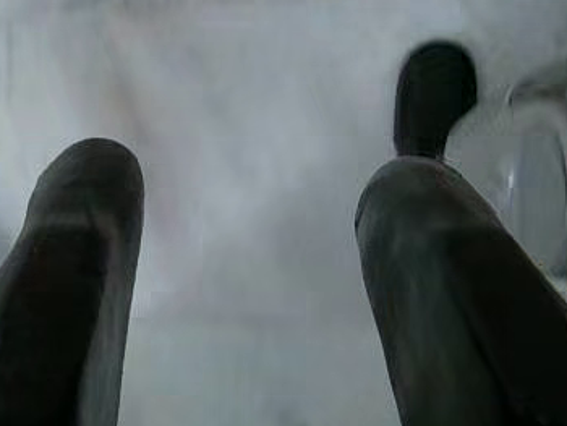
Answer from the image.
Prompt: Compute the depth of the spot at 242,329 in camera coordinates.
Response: 0.693 m

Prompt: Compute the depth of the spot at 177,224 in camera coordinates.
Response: 0.668 m

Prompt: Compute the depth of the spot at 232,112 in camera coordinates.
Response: 0.637 m

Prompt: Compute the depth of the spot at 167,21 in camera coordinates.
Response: 0.618 m

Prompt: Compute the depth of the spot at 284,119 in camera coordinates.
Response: 0.637 m

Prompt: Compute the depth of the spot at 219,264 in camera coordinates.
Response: 0.678 m

